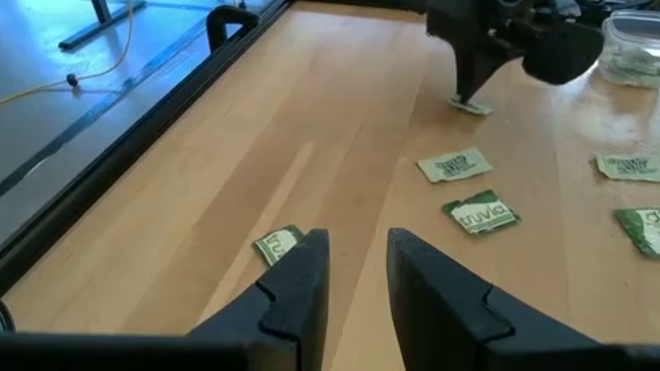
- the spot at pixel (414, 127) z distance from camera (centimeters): 46
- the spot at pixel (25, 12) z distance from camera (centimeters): 287
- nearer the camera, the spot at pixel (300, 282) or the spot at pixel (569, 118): spot at pixel (300, 282)
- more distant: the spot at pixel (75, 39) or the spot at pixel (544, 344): spot at pixel (75, 39)
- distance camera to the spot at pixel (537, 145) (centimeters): 43
